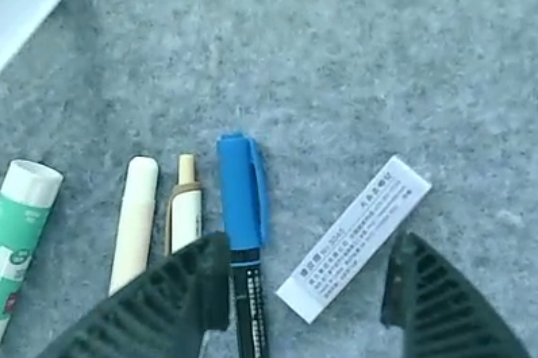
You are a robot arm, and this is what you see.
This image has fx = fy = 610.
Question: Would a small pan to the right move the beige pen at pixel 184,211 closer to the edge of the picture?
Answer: Yes

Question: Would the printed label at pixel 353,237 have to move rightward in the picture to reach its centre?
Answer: No

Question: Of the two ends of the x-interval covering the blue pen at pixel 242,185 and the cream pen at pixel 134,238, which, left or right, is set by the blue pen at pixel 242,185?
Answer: Right

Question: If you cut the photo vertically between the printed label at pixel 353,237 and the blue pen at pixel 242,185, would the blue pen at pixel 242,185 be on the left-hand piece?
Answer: Yes

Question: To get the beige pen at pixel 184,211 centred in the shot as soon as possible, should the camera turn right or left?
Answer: Left

